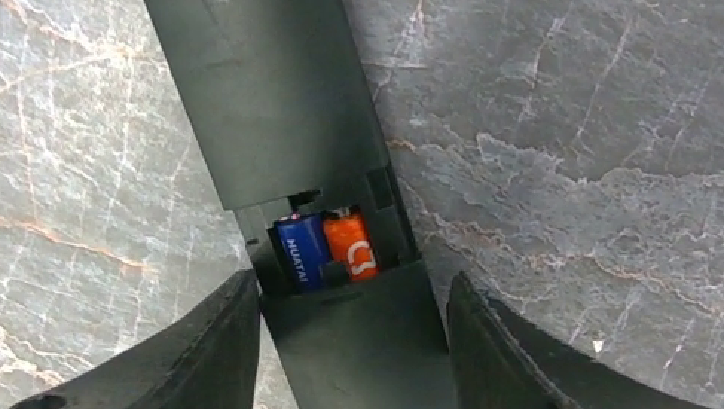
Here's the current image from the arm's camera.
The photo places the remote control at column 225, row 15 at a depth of 0.126 m.
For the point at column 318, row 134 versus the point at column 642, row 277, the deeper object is the point at column 642, row 277.
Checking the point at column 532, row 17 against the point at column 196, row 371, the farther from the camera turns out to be the point at column 532, row 17.
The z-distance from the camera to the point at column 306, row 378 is 0.144 m.
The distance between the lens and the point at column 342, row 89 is 0.132 m.
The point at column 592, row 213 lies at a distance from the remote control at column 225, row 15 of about 0.093 m.
